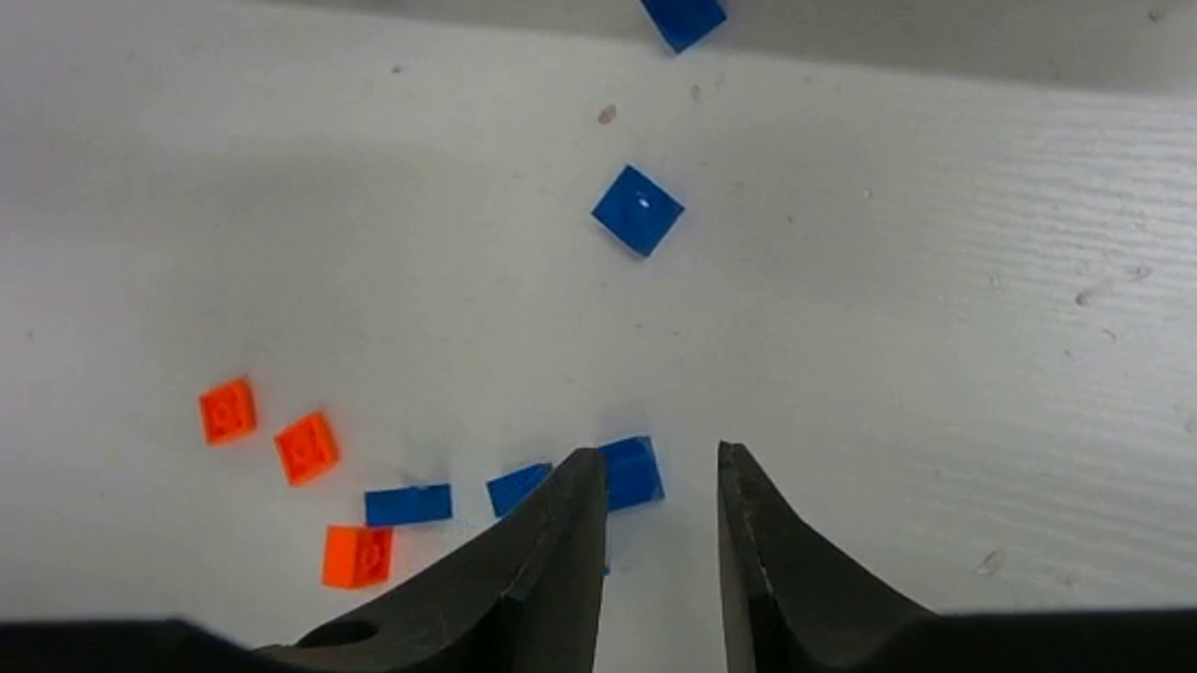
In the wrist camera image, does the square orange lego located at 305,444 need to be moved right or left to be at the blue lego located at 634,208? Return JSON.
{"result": "right"}

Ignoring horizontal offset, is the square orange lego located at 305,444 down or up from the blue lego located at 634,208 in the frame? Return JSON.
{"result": "down"}

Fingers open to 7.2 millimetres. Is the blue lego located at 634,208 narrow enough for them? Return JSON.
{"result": false}

